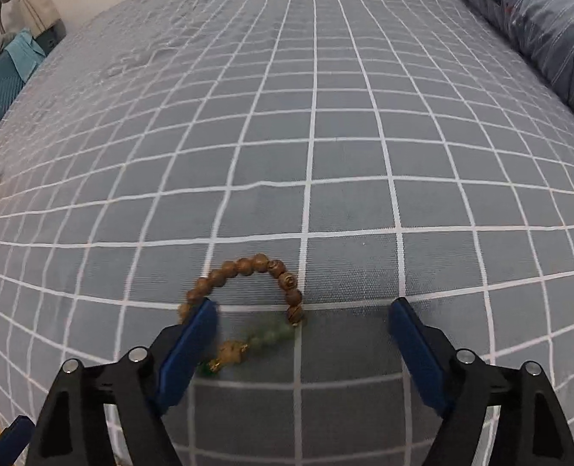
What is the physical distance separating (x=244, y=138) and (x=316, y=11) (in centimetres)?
36.1

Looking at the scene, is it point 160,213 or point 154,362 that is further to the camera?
point 160,213

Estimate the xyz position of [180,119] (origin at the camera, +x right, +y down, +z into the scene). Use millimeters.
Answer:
(-95, -99, 203)

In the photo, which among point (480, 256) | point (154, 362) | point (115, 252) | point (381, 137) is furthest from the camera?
point (381, 137)

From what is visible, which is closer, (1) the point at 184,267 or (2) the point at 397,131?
(1) the point at 184,267

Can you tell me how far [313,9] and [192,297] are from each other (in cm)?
49.4

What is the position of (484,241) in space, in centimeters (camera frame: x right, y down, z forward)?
(11.3, 0.5, 12.1)

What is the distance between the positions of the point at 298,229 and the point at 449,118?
0.542ft

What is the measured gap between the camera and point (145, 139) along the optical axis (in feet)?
0.639

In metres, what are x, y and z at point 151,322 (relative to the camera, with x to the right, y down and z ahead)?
(-0.071, 0.046, 0.119)

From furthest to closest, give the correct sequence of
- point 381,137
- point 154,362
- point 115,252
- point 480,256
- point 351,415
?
point 381,137 → point 115,252 → point 480,256 → point 351,415 → point 154,362

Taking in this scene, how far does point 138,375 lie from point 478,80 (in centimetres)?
38.7

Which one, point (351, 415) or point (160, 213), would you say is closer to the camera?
point (351, 415)

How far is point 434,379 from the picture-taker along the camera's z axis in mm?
60

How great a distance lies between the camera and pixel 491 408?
7.9cm

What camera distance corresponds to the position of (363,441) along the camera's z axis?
8.5cm

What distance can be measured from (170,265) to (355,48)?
0.304 meters

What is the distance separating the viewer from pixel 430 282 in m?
0.116

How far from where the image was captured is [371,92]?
199mm

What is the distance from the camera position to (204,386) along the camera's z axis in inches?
4.05

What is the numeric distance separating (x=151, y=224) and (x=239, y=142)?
0.082 m

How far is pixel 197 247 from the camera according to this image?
0.453 ft

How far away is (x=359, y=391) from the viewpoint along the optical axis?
0.318 ft
